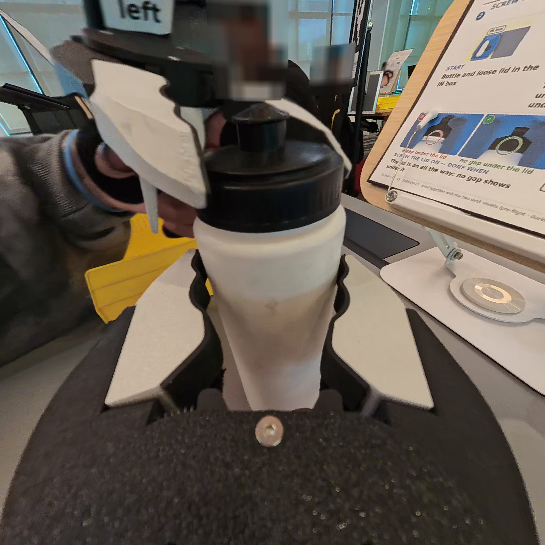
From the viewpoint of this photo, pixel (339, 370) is 7 cm away.
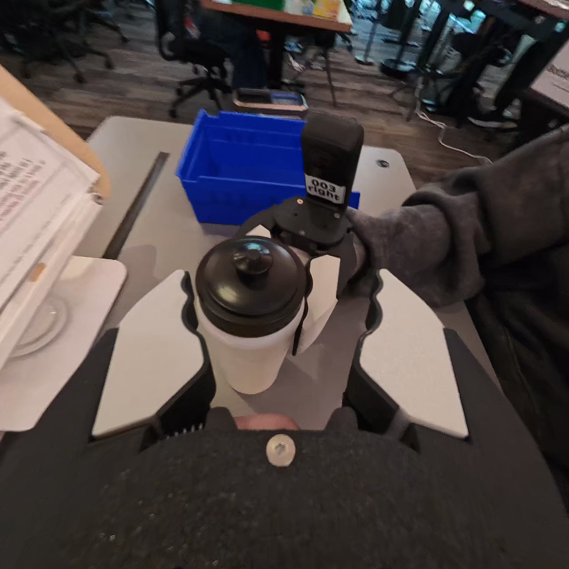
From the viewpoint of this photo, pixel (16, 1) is 176 cm away.
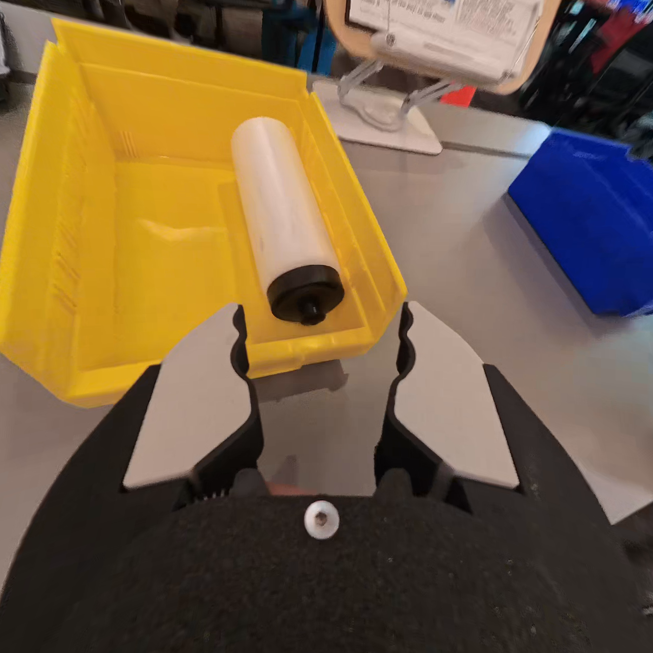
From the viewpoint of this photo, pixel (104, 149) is 27 cm away.
